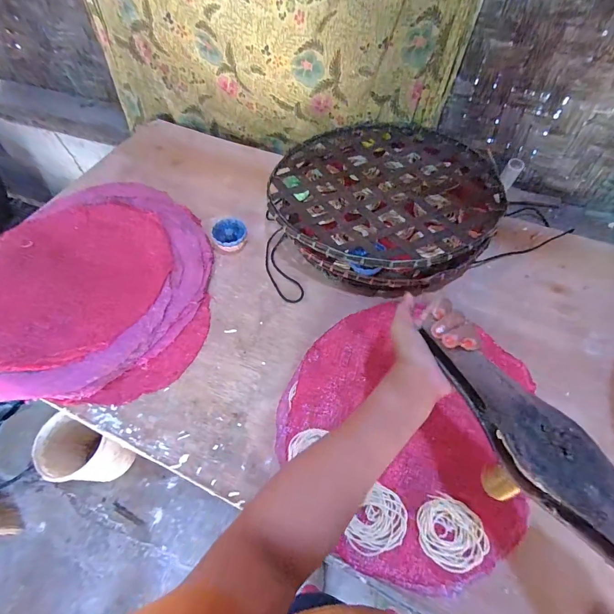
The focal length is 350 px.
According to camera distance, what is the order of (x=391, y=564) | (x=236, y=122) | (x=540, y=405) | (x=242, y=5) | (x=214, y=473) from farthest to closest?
(x=236, y=122)
(x=242, y=5)
(x=214, y=473)
(x=391, y=564)
(x=540, y=405)

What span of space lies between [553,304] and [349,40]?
57.8 cm

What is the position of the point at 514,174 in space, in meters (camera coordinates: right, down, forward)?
(0.437, -0.278, 0.745)

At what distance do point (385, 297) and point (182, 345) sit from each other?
0.33 metres

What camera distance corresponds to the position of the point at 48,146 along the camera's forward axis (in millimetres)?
1264

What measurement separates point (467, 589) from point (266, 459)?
26.2 centimetres

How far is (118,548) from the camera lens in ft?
4.02

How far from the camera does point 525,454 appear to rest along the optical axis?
0.29 metres

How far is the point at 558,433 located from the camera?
0.30 m

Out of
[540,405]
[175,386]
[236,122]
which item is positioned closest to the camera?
[540,405]

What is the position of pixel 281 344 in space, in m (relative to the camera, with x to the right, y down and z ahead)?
(-0.040, 0.058, 0.551)

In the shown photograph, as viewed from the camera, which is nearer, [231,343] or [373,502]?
[373,502]

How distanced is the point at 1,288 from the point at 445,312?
26.92 inches

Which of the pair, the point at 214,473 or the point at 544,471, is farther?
the point at 214,473

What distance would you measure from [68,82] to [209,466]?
4.396 ft

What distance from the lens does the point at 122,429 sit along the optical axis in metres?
0.49

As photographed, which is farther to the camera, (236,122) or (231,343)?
(236,122)

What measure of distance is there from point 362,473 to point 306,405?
0.17 metres

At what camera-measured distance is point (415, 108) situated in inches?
28.85

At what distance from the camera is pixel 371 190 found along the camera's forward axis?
655 mm

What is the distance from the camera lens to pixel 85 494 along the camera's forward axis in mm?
1299

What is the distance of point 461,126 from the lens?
2.559ft

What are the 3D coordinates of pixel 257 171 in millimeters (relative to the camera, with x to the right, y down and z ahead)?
(-114, -310, 810)
